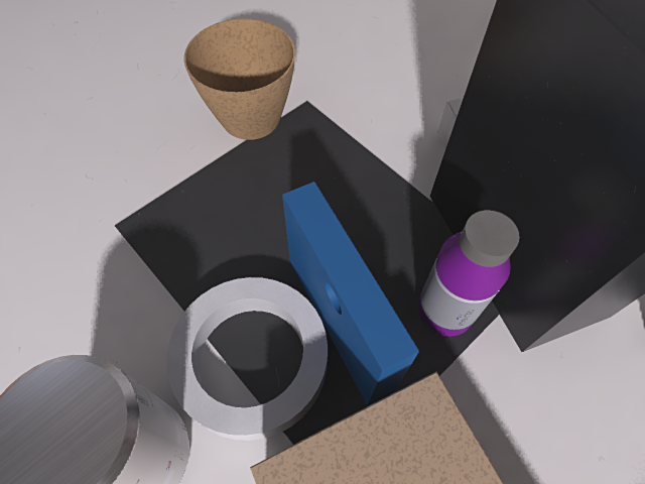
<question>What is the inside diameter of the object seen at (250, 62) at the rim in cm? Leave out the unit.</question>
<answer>9</answer>
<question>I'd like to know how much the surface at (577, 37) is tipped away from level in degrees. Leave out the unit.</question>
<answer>90</answer>
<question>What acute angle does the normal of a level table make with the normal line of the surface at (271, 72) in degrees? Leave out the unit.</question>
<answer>74</answer>
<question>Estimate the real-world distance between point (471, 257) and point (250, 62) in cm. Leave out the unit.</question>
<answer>30</answer>
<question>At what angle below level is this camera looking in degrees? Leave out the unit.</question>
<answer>60</answer>
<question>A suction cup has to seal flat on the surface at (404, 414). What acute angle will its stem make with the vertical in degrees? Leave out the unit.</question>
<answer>0</answer>
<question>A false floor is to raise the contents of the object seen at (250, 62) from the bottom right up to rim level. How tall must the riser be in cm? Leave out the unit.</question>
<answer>7</answer>
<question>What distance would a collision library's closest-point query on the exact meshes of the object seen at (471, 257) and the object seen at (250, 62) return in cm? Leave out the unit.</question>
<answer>19</answer>
